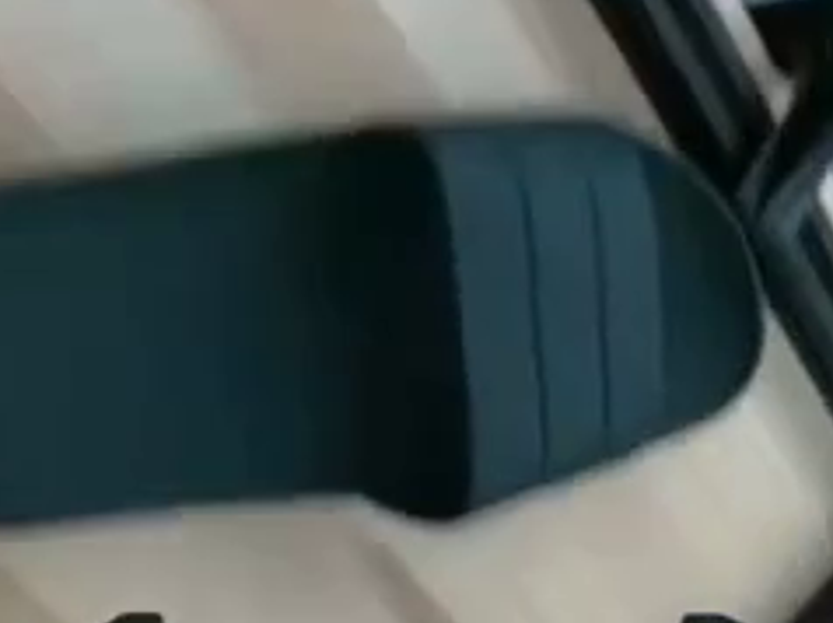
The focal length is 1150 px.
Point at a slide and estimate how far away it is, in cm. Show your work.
Location: (285, 316)
Edges: (285, 141), (301, 494)
Apparent size = √((301 − 285)² + (494 − 141)²) = 353 px
Actual size ≈ 8.2 cm
Depth = focal length × actual size / apparent size = 1150 × 8.2 / 353 = 26.7 cm
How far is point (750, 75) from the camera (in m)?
0.32
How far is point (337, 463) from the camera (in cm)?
27.7
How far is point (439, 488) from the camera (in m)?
0.26
